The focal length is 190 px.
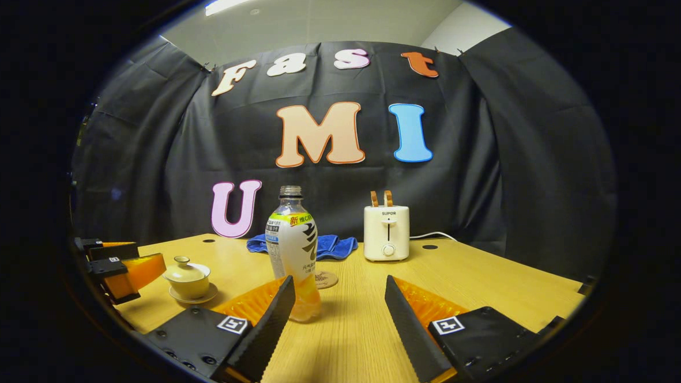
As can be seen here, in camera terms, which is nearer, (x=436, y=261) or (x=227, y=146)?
(x=436, y=261)

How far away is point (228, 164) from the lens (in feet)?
2.43

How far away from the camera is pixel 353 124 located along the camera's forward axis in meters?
0.69

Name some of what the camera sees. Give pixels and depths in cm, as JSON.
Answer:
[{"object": "white toaster", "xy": [386, 232], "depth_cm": 42.0}]

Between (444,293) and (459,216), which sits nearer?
(444,293)

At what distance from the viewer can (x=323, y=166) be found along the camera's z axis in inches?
27.50

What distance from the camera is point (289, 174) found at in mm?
715

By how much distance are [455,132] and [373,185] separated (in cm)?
43.1

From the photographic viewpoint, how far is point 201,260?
0.37m

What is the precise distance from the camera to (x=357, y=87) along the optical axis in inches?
27.69

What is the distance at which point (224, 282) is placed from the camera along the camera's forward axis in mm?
270

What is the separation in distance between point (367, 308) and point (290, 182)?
599 mm

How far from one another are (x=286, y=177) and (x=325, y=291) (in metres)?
0.54

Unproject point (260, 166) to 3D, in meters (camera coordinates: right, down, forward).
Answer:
(-0.343, -0.123, 0.725)

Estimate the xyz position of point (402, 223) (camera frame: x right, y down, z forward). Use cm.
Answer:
(14.9, 8.6, 41.7)

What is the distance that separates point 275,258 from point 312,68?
1002 mm

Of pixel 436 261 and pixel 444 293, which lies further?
pixel 436 261

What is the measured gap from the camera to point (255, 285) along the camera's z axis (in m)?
0.28
